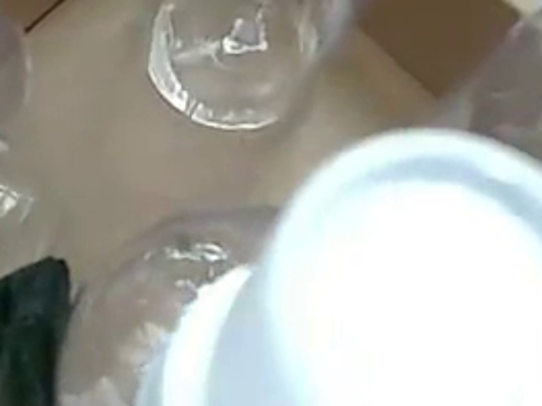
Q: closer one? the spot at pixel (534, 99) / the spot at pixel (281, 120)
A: spot at pixel (534, 99)
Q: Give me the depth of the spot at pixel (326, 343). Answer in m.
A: 0.054
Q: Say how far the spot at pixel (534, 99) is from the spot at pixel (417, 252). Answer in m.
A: 0.068
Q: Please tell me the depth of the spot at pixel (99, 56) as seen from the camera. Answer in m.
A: 0.197
